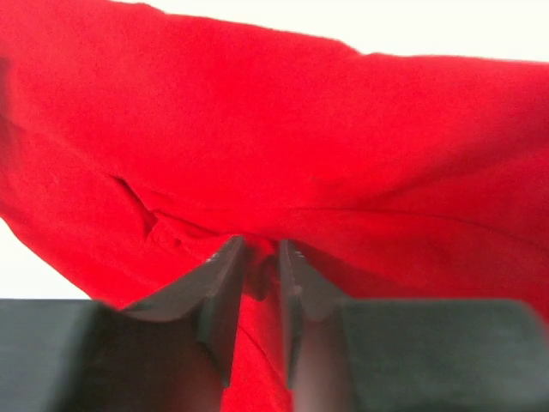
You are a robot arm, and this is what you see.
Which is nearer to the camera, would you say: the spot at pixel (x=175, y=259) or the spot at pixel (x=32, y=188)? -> the spot at pixel (x=175, y=259)
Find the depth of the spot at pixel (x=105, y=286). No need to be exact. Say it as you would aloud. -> twenty-three centimetres
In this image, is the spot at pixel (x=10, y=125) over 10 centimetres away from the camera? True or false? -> true
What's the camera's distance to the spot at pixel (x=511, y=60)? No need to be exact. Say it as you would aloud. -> ten centimetres
